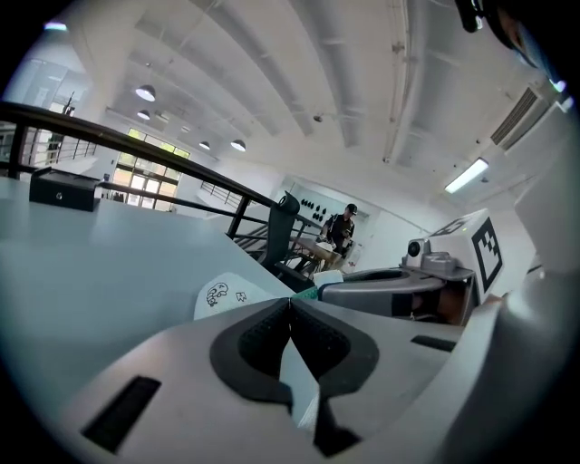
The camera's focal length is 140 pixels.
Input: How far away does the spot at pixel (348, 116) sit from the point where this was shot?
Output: approximately 257 cm
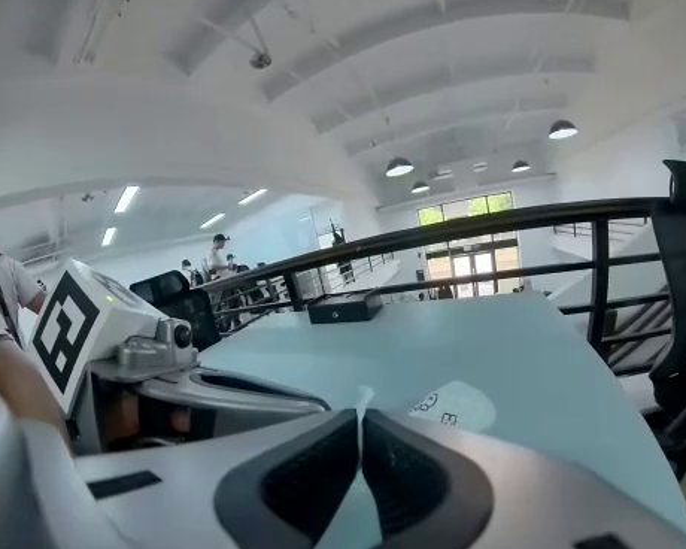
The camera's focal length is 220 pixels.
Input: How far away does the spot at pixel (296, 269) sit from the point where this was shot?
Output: approximately 116 cm
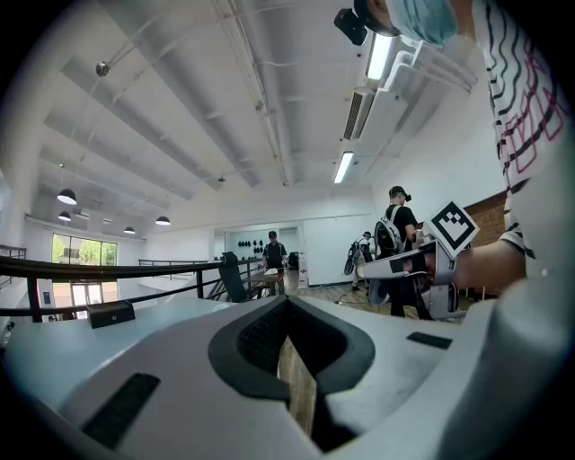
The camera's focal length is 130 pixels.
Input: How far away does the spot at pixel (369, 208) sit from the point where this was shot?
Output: approximately 430 cm
